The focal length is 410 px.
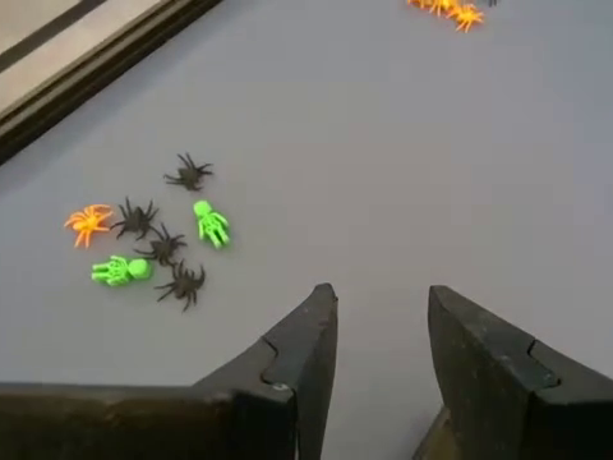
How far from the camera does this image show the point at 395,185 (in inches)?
11.68

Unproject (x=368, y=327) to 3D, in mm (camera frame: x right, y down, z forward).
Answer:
(39, 61, 256)

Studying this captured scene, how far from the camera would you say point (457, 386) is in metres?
0.08

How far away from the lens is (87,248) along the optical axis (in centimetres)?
28.0

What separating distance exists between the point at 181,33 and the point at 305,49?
107 millimetres

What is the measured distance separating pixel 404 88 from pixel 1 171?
0.31 m

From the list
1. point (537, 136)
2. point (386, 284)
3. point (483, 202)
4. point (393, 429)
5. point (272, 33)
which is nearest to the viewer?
point (393, 429)

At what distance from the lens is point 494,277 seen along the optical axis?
0.876 feet

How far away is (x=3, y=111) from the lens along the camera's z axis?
1.027 ft

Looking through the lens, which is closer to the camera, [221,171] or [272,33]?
[221,171]

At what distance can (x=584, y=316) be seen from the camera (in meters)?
0.26

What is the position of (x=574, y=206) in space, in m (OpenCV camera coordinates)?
(0.194, -0.017, 0.287)

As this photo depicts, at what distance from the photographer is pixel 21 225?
0.29m

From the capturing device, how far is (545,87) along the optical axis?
332 mm

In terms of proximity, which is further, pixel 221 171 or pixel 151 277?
pixel 221 171

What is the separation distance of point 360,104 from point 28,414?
0.32m

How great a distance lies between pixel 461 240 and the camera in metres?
0.28

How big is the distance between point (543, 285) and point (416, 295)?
0.09m

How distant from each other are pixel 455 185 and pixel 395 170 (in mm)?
45

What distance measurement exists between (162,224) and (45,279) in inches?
3.11

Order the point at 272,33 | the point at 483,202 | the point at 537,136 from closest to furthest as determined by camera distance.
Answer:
the point at 483,202 → the point at 537,136 → the point at 272,33

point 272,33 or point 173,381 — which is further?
point 272,33

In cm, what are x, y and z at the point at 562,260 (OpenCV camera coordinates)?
(17.5, 2.0, 27.1)
